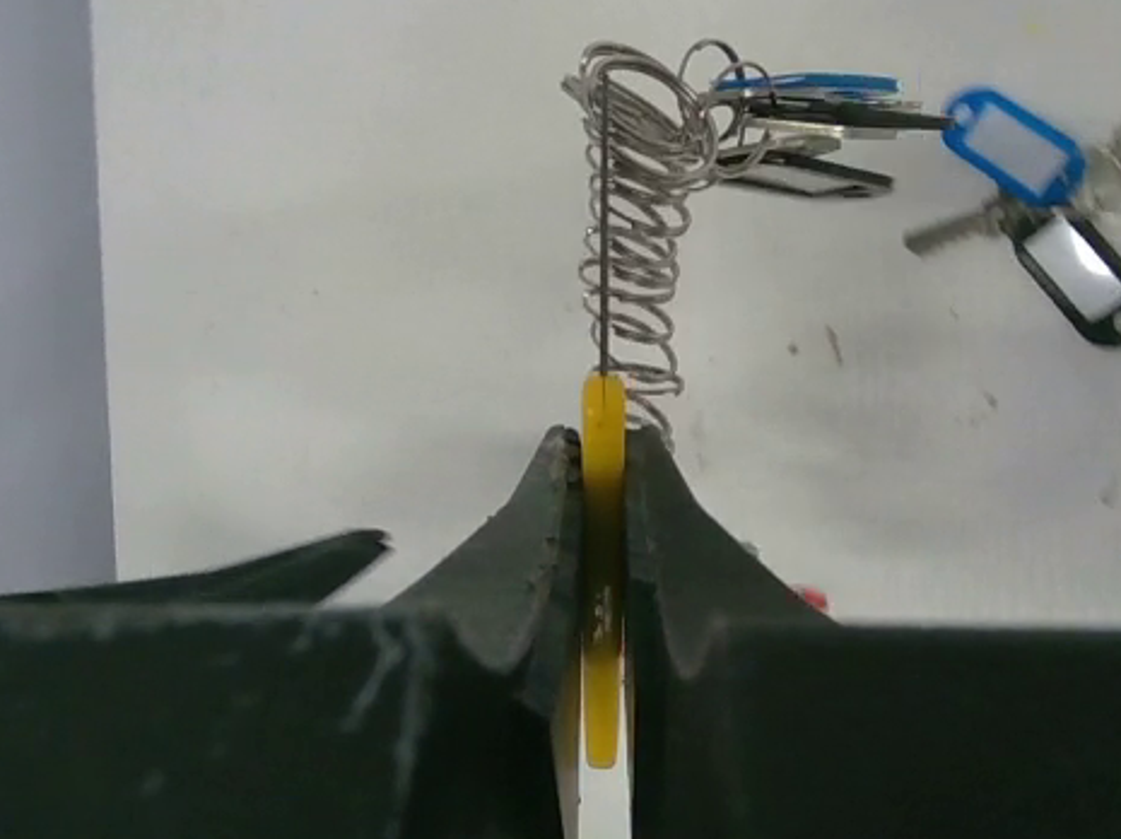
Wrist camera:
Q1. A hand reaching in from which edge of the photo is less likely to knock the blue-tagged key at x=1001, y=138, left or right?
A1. Left.

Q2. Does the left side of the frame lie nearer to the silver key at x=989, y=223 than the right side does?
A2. No.

